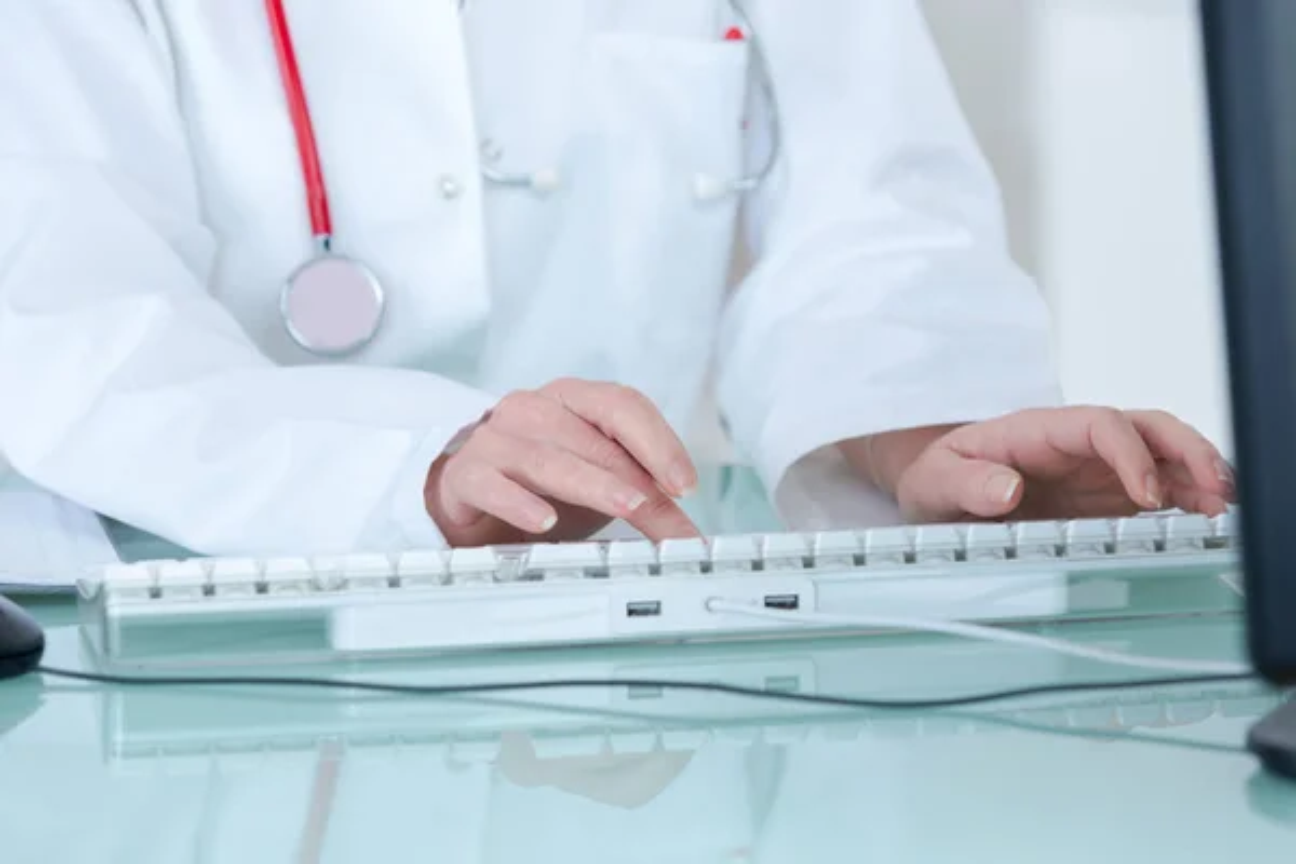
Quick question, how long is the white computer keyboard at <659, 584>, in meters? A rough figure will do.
0.38 m
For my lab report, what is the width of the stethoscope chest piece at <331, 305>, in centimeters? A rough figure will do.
5 cm
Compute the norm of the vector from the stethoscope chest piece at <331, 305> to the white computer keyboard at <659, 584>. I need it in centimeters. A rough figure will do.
47 cm
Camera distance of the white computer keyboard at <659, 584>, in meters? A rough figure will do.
0.85 m
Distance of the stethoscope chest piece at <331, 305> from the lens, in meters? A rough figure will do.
1.27 m
